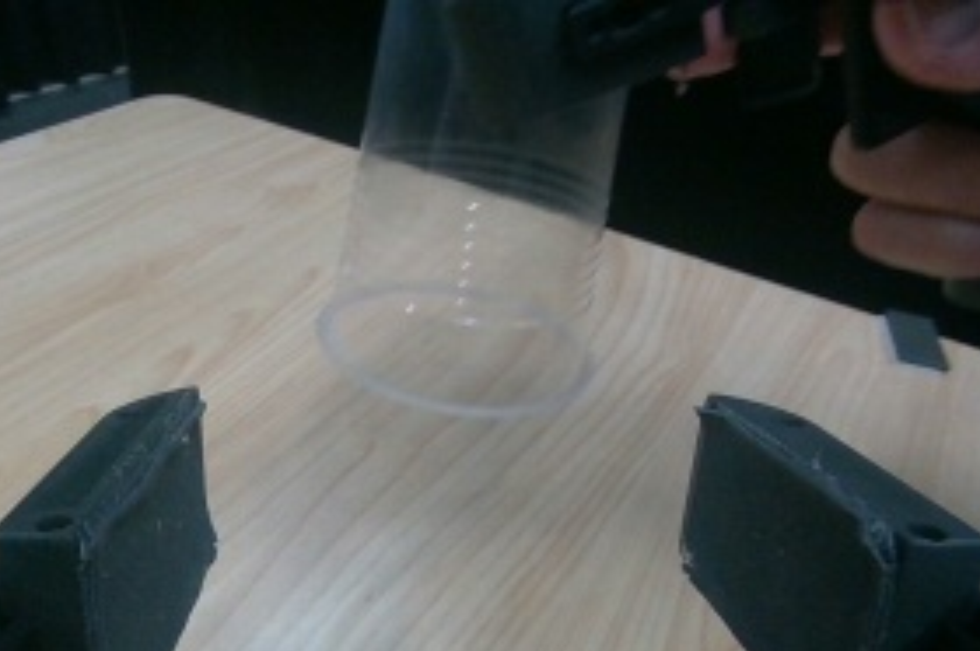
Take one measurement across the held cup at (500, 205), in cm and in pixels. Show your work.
Physical span ≈ 5.5 cm
Endpoints: (354, 183), (603, 221)
Span in the image = √((603 - 354)² + (221 - 183)²) = 252 px
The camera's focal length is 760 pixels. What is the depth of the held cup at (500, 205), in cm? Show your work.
Distance = focal length × physical span / span in the image = 760 × 5.5 / 252 = 16.6 cm
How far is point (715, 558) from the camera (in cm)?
9.8
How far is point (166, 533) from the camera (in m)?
0.08
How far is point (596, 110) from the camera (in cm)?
14.7
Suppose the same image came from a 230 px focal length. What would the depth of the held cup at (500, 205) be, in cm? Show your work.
Distance = focal length × physical span / span in the image = 230 × 5.5 / 252 = 5.0 cm
